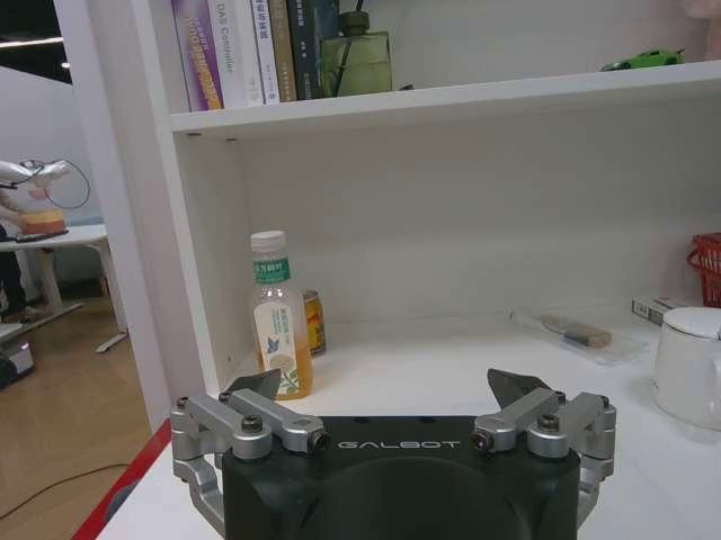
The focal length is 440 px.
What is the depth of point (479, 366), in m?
0.589
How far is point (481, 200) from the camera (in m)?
0.729
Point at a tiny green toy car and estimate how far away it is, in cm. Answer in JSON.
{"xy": [651, 59], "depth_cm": 49.0}
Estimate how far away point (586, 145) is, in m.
0.701
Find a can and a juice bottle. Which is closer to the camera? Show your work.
Can: at (319, 332), depth: about 64.9 cm
Juice bottle: at (276, 300), depth: about 51.0 cm
Compare the depths: 51.0 < 64.9
Closer: juice bottle
